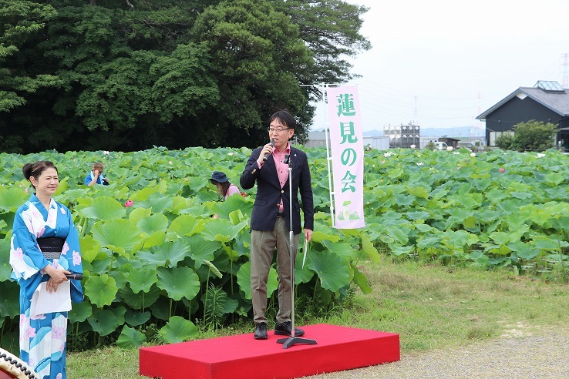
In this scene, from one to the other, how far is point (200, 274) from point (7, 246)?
1445mm

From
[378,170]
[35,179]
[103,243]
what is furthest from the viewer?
[378,170]

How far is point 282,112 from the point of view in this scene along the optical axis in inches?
172

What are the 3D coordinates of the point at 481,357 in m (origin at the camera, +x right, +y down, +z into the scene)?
(1.28, 1.09, 4.73)

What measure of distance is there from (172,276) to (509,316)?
2803 mm

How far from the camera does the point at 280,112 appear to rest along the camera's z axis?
4.36 meters

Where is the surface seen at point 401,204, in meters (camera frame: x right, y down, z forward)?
(1.80, 0.23, 11.18)

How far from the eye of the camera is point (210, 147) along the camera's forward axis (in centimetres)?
3161

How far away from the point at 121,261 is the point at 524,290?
153 inches

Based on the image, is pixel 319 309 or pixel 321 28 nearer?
pixel 319 309

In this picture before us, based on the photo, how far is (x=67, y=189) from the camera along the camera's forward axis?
403 inches

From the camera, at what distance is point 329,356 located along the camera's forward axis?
434 centimetres

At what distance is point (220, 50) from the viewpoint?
2831 centimetres

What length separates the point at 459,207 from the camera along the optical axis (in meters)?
10.8

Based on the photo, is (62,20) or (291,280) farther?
(62,20)

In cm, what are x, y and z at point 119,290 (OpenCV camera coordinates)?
(-120, 74, 526)

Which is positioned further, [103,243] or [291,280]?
[103,243]

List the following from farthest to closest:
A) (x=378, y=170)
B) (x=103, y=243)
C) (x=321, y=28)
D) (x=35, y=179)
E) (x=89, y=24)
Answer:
1. (x=321, y=28)
2. (x=89, y=24)
3. (x=378, y=170)
4. (x=103, y=243)
5. (x=35, y=179)

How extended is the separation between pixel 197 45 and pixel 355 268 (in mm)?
23039

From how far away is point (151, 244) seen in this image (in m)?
5.45

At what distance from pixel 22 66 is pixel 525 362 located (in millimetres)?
27091

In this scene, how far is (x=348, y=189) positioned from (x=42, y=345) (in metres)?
2.25

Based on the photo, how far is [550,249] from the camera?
7916 millimetres
